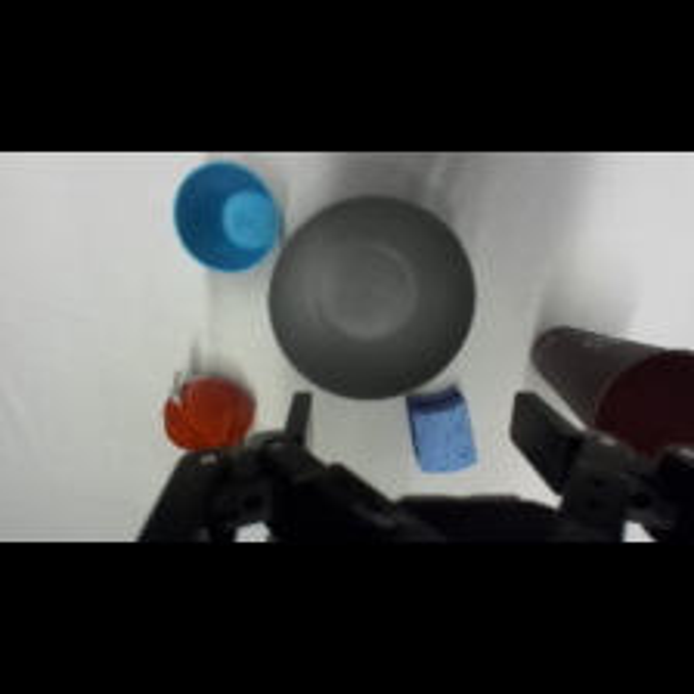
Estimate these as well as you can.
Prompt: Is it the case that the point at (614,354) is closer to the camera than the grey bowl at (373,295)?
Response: yes

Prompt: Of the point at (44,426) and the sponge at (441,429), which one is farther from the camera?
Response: The point at (44,426), I'd say.

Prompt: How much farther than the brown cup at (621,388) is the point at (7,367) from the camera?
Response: Something like 80 mm.

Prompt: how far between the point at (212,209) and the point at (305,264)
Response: Around 100 mm, point to point.

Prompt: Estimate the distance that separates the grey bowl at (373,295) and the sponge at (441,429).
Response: That's roughly 152 mm.

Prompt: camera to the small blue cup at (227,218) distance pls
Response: I'd say 362 mm.

